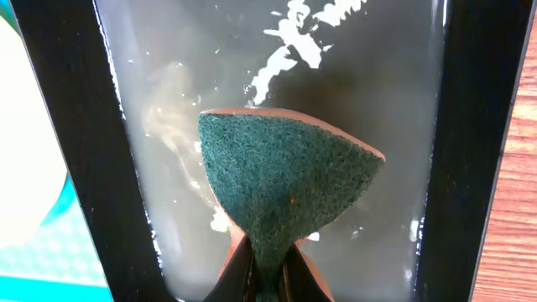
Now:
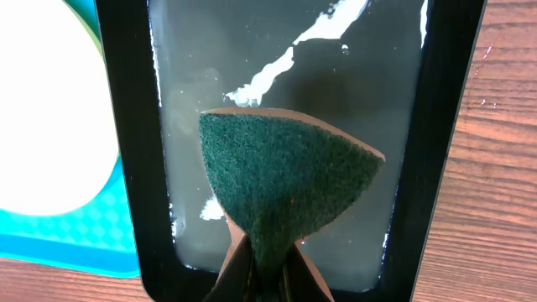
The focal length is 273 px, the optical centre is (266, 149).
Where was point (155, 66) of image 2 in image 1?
[114, 70]
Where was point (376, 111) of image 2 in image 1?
[391, 100]
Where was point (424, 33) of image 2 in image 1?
out of view
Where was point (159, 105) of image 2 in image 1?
[125, 116]
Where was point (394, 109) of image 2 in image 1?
[416, 95]
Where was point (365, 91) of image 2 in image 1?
[375, 76]
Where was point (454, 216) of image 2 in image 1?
[504, 225]
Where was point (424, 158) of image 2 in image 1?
[464, 157]
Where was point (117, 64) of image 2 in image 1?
[55, 70]
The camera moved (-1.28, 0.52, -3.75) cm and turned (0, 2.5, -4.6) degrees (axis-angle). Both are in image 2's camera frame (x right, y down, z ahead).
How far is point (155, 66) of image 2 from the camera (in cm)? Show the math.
Match in image 1: (114, 70)
Lens distortion: small
Corrected for the turn = (114, 70) rotated by (0, -2.5, 4.6) degrees = (105, 55)
Shift in x = 105 - 155 = -50 px
Pixels from centre = 105 - 266 = -161 px
Depth = (focal length × move right - pixels from centre × move ahead) / shift = (273 × (-1.28) - (-161) × (-3.75)) / (-50) = (-349.44 - 603.75) / (-50) = -953.19 / (-50) = 19.1 cm
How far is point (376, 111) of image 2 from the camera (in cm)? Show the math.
Match in image 1: (391, 100)
Lens distortion: small
Corrected for the turn = (391, 100) rotated by (0, -2.5, 4.6) degrees = (380, 110)
Shift in x = 380 - 376 = 4 px, too small to triangulate
Depth ≈ 17.4 cm
